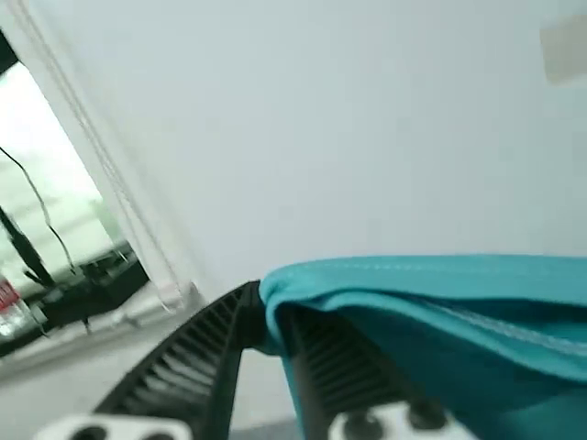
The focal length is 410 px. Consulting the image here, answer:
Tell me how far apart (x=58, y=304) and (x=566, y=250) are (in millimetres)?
920

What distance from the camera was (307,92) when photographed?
54.3 cm

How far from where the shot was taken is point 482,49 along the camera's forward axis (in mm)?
477

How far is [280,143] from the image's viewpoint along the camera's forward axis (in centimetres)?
57.7

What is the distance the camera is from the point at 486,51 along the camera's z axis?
18.77 inches

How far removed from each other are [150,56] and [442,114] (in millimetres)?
397

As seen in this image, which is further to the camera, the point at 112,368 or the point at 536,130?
the point at 112,368

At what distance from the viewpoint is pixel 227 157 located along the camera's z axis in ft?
1.980

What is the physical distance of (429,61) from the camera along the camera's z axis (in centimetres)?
49.5

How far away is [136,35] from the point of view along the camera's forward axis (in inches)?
22.39

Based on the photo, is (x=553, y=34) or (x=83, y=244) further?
(x=83, y=244)

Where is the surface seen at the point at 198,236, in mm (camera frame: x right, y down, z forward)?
(-152, 26, 666)

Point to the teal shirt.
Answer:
(440,303)

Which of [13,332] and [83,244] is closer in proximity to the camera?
[13,332]

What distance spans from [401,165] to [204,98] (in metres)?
0.285

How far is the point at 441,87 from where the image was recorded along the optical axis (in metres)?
0.502

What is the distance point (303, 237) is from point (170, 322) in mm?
317

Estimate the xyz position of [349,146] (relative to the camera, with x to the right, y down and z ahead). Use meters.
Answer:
(0.077, -0.100, 0.555)
